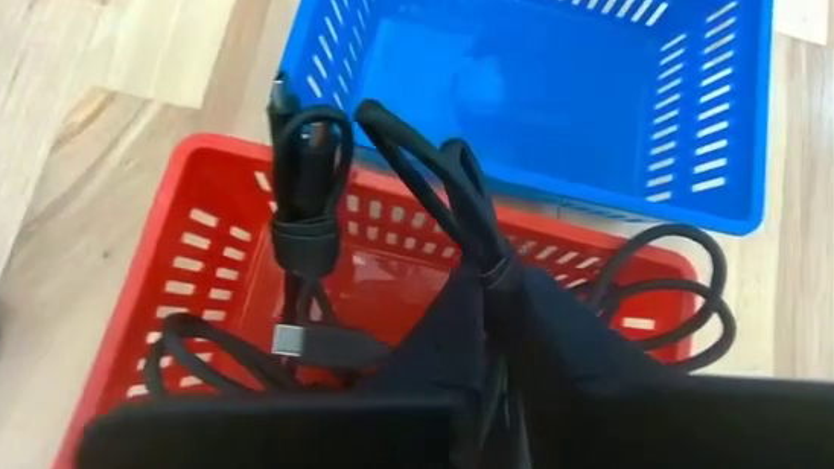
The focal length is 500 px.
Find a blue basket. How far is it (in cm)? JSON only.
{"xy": [562, 43], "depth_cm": 21.8}
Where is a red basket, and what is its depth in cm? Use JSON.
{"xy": [207, 274], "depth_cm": 15.0}
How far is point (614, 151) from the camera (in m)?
0.210
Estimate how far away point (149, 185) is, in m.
0.182
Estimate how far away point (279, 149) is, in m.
0.117
